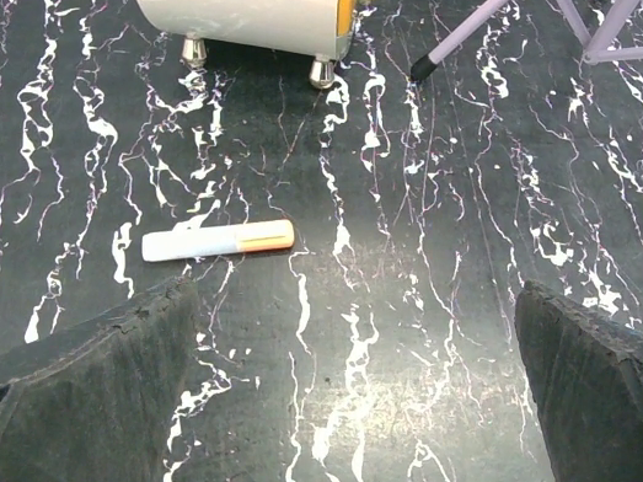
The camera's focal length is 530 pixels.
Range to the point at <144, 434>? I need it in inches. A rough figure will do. About 5 inches
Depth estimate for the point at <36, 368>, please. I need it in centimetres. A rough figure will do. About 9 centimetres
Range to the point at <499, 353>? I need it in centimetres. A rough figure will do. About 41 centimetres
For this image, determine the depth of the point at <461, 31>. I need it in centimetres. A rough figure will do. About 48 centimetres
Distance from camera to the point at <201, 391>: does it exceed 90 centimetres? Nope
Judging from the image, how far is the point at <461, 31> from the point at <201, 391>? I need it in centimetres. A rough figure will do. About 38 centimetres
